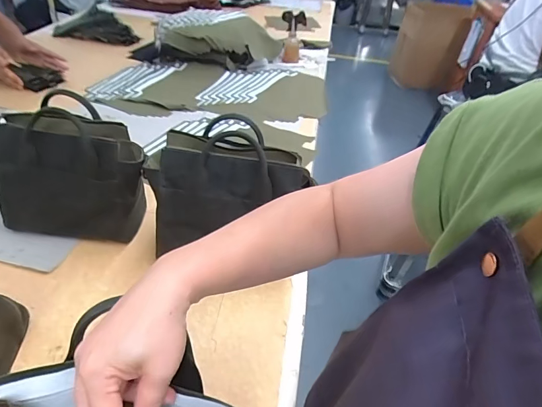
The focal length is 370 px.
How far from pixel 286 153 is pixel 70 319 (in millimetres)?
428

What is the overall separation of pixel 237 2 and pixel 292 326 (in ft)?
6.248

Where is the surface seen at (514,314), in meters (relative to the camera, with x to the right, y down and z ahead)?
(0.105, 0.048, 0.166)

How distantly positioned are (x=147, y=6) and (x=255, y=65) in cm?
71.6

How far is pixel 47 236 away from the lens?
67.3cm

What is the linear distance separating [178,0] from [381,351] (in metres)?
1.817

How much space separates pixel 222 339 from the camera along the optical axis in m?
0.559

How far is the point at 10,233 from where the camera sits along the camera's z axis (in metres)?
0.665

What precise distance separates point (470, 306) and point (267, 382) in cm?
40.2

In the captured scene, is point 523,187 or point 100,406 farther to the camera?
point 100,406

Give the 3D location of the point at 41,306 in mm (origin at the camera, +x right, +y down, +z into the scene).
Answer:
(-363, 162, 575)

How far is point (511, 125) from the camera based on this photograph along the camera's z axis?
220 mm

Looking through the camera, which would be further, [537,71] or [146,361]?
[537,71]

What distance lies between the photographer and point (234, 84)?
1265mm

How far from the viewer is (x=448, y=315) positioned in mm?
208

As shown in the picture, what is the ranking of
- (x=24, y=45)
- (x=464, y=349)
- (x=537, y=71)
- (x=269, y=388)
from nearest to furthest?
(x=464, y=349), (x=269, y=388), (x=24, y=45), (x=537, y=71)

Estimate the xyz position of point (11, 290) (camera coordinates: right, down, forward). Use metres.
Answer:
(-0.413, 0.138, 0.577)

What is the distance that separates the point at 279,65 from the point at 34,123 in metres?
1.003

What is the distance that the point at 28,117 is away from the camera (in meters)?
0.623

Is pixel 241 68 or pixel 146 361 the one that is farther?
pixel 241 68

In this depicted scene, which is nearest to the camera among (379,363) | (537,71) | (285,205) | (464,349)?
(464,349)

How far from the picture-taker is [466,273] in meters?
0.206

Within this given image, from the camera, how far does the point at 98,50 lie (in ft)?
4.671
